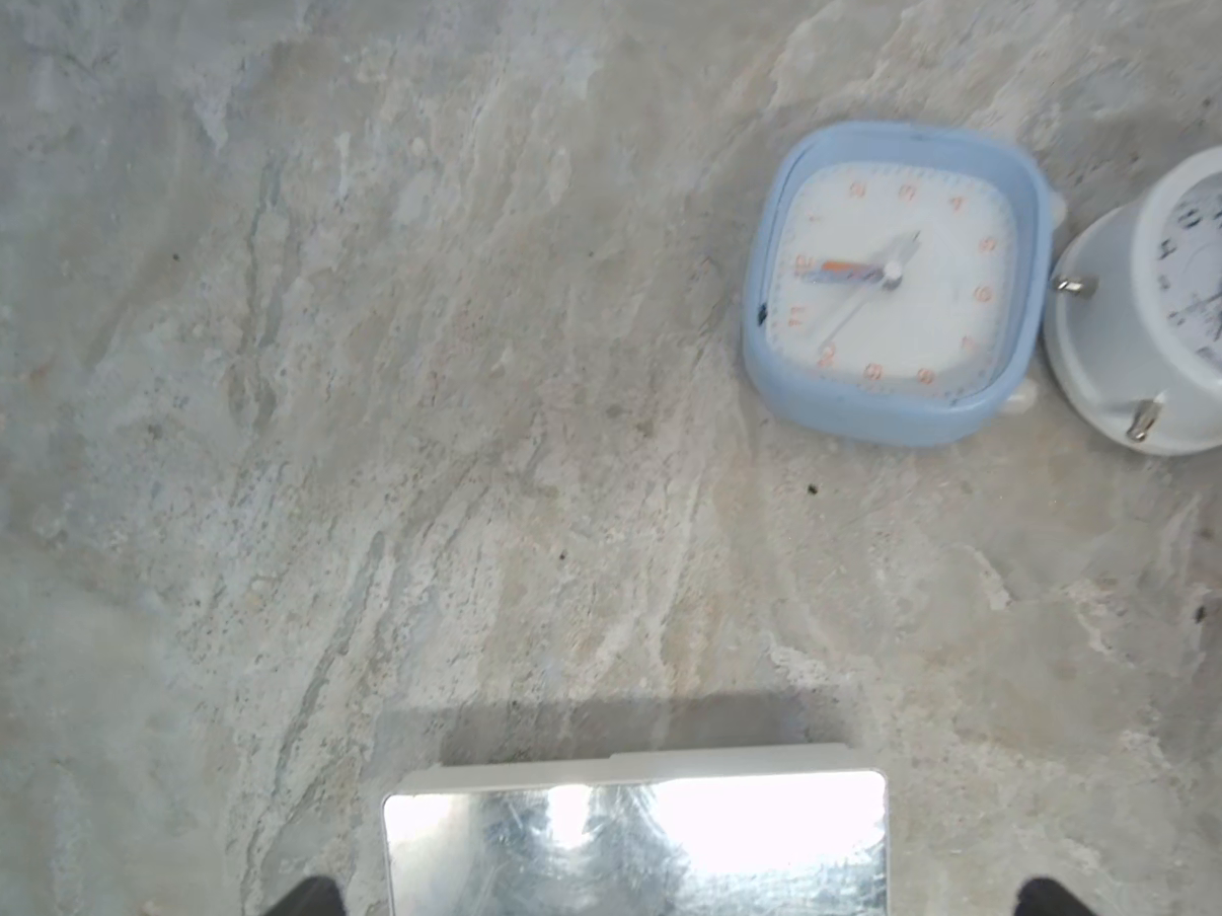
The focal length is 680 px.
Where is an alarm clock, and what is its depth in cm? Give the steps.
Location: (900, 264)
Endpoints: (752, 253), (1041, 310)
Apparent size = √((1041 − 752)² + (310 − 253)²) = 295 px
Actual size ≈ 8.9 cm
Distance from the camera = focal length × actual size / apparent size = 680 × 8.9 / 295 = 20.5 cm
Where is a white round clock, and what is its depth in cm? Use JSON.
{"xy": [1217, 302], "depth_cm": 21.5}
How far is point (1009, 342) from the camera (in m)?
0.21
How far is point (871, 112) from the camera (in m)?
0.26
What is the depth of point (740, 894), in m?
0.21
